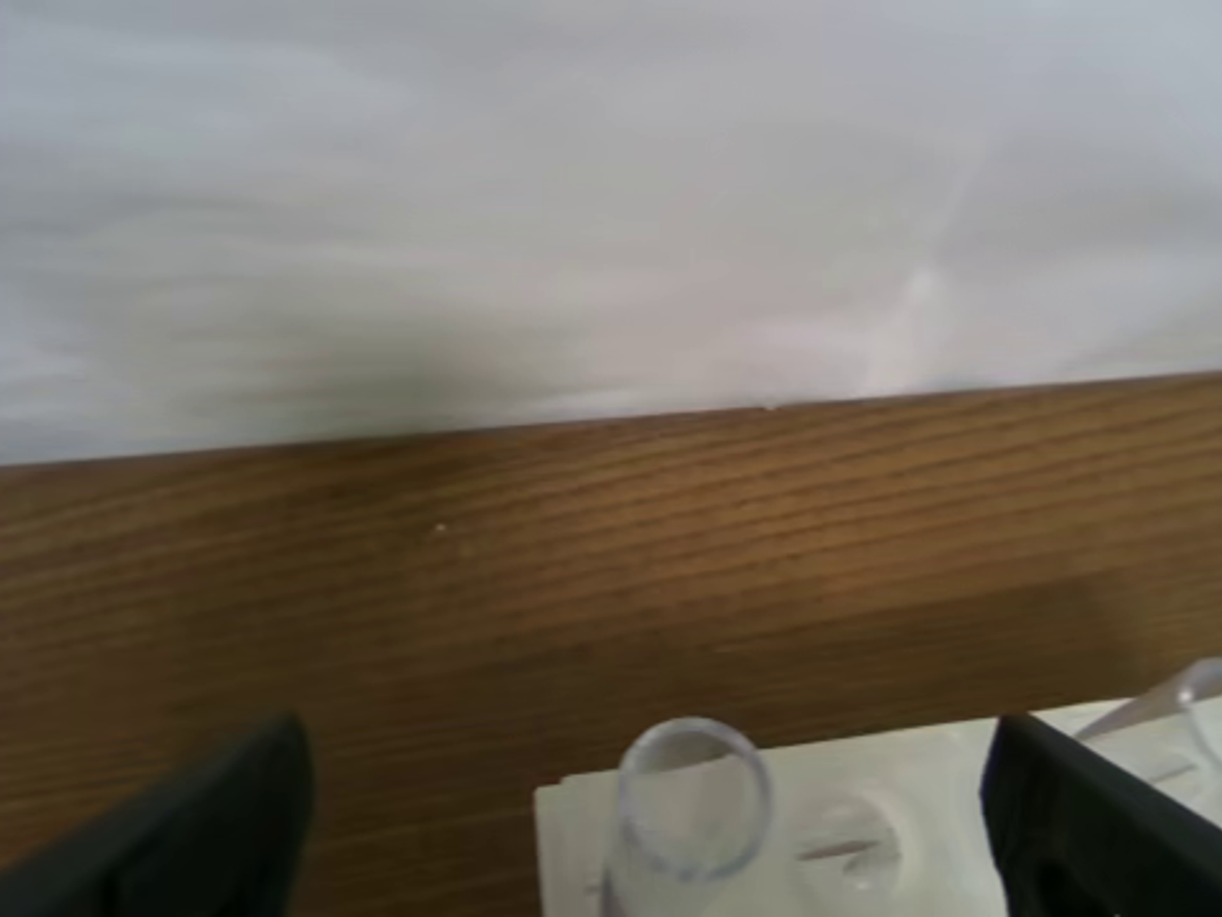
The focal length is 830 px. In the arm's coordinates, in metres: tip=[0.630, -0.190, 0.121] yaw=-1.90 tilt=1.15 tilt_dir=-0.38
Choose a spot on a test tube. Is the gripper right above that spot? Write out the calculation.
Test tube: pixel (1215, 760)
Where the gripper would land: (628, 829)
Gap right in the picture ≈ 0.087 m
Gap up in the picture ≈ 0.014 m
Picture right, in the arm's axes = (cos(yaw), sin(yaw)) = (cos(-1.90), sin(-1.90)) = (-0.323, -0.946)
Picture up, in the arm's axes = (-sin(yaw), cos(yaw)) = (0.946, -0.323)
Move = gap right · picture right + gap up · picture up = 0.087 · (-0.323, -0.946) + 0.014 · (0.946, -0.323) = (-0.015, -0.087) m
New position = tip + move = (0.630, -0.190) + (-0.015, -0.087) = (0.615, -0.277) m
Length of the move = √((-0.015)² + (-0.087)²) = 0.088 m
Lined up (within 0.02 m)? 0.088 ≥ 0.02, so no
